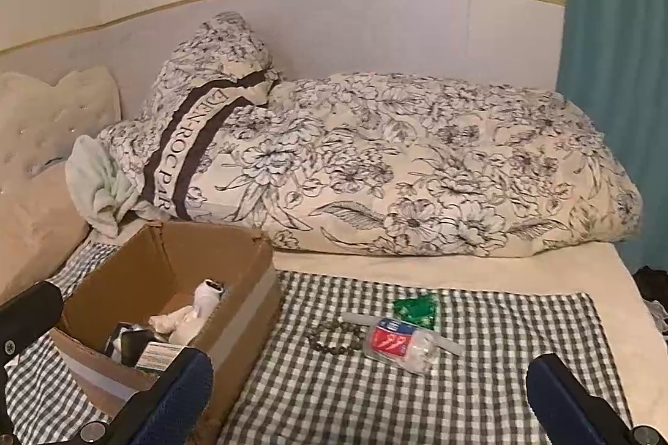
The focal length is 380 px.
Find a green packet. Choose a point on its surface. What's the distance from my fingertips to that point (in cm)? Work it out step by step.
Where the fingertips would meet: pixel (374, 348), depth ~ 12.9 cm
Green packet: pixel (414, 309), depth ~ 55.3 cm
Forward = object depth - fingertip depth = 55.3 - 12.9 = 42.4 cm
Right of the fingertips ~ 6.3 cm
Down from the fingertips ~ 6.0 cm
Total distance = sqrt(forward**2 + right**2 + down**2) = sqrt(42.4**2 + 6.3**2 + 6.0**2) = 43.3 cm
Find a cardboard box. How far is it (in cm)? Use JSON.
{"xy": [152, 276], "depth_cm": 54.6}
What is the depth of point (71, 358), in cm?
32.9
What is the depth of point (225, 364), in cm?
38.8
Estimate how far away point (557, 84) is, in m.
1.131
